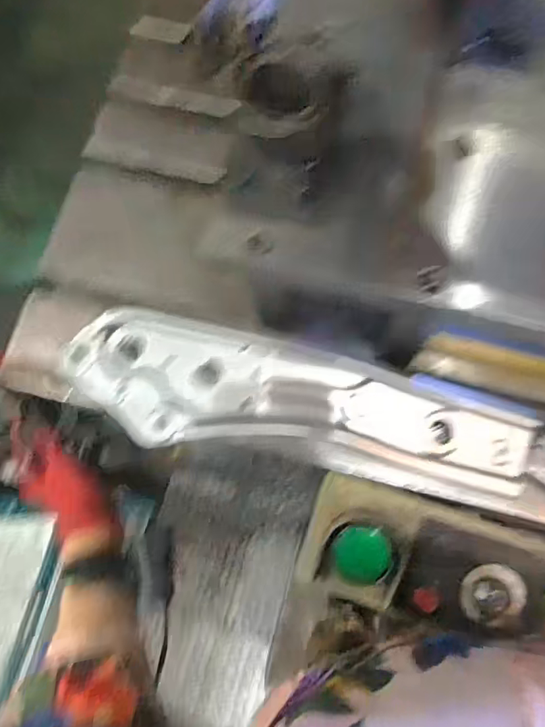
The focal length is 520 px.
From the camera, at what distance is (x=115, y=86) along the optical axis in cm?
74.1

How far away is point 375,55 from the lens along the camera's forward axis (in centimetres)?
48.4

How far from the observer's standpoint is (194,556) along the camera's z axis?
1.373 metres

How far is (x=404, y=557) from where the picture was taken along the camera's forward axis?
0.596 meters

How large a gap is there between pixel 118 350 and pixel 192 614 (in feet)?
3.418

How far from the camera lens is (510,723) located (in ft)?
0.808

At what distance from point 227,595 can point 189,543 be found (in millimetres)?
165

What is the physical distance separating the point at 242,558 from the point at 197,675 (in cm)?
28.4

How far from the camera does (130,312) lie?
50.7 centimetres

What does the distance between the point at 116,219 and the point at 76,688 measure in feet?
1.735

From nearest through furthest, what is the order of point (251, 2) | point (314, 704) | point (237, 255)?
1. point (314, 704)
2. point (237, 255)
3. point (251, 2)

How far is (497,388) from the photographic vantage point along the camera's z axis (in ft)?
1.875

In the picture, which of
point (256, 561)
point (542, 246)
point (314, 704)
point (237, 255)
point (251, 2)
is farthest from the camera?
point (256, 561)

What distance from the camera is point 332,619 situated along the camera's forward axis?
1154 mm

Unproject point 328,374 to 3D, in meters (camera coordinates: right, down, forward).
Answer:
(0.056, 0.011, 0.521)

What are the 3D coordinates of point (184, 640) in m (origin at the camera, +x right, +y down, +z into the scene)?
(-0.214, 0.682, 1.288)

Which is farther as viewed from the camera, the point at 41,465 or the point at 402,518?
the point at 402,518

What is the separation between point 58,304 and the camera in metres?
0.696

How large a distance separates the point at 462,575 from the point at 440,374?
235 mm

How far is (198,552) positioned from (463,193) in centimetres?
118.6

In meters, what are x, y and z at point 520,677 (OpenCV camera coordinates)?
(0.136, 0.172, 0.275)

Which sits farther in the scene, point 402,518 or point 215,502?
point 215,502
